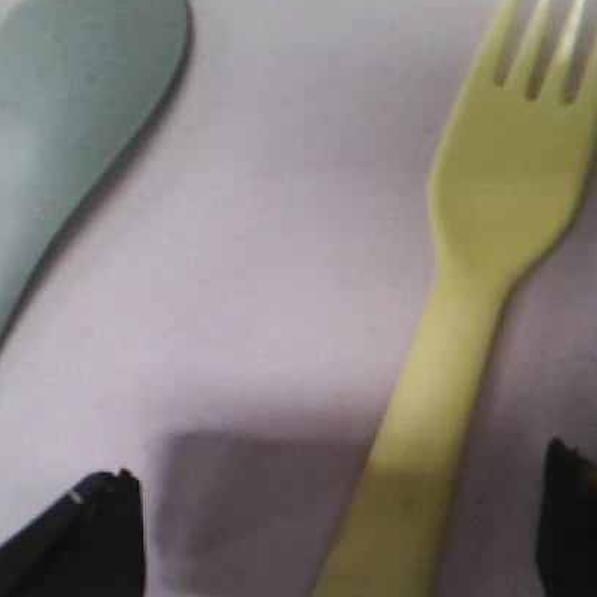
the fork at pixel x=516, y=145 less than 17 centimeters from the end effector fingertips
yes
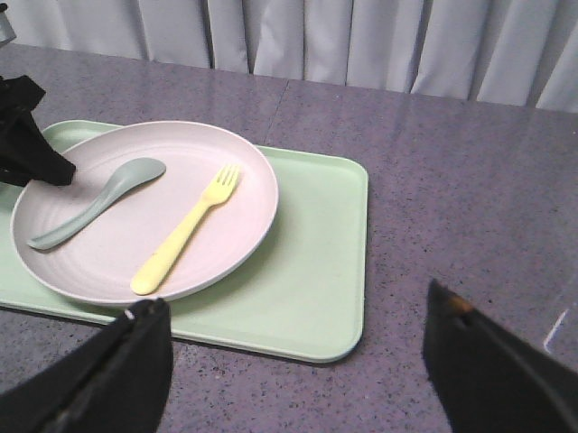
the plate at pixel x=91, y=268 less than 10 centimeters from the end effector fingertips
no
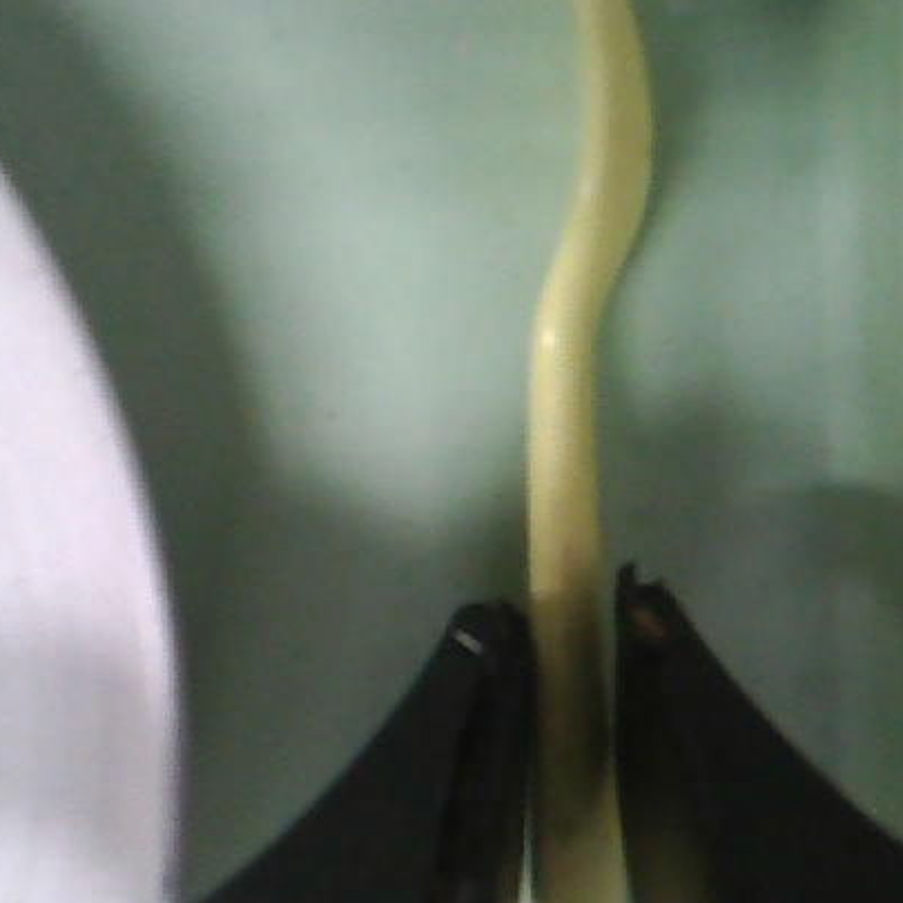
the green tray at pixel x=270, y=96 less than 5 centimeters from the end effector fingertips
no
